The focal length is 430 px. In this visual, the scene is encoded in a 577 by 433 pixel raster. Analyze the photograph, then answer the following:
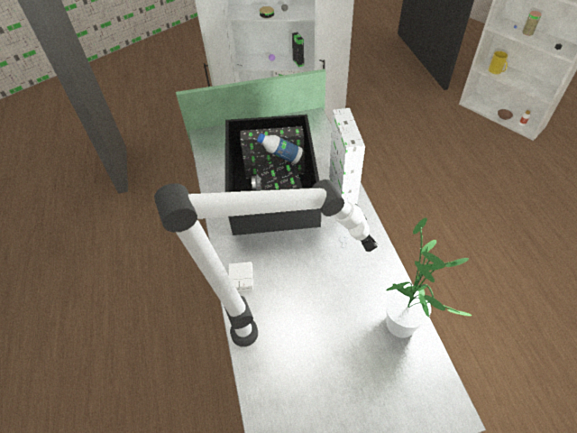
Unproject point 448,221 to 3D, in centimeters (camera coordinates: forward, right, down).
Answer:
(230.6, 88.9, 2.7)

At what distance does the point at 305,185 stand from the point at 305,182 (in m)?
0.014

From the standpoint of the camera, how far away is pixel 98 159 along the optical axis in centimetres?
271.2

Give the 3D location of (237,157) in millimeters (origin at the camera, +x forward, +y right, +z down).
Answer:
(1685, -198, -231)

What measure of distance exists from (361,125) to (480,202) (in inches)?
36.64

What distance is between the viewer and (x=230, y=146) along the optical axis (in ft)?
5.069

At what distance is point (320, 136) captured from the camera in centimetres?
175.3

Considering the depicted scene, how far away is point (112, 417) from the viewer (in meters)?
1.759

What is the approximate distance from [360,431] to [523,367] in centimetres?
113.0

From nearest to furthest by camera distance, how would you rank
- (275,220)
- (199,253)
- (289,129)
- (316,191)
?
(199,253), (316,191), (275,220), (289,129)

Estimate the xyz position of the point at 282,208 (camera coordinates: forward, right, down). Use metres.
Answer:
(0.876, -0.012, -0.016)

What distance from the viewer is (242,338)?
3.880 feet

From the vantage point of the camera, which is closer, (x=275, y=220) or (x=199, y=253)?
(x=199, y=253)

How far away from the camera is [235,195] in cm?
81.2

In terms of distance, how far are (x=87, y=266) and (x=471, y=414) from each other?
74.41 inches

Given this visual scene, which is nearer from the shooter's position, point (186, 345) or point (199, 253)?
point (199, 253)

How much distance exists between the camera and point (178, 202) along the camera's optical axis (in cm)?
72.7

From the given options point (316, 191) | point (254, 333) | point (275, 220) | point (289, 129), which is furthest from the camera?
point (289, 129)

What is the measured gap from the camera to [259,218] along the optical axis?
1.393 metres

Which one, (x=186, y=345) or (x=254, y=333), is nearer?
(x=254, y=333)

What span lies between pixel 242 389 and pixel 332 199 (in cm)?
57.3

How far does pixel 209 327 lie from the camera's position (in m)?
1.978

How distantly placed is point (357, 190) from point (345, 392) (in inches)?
24.73
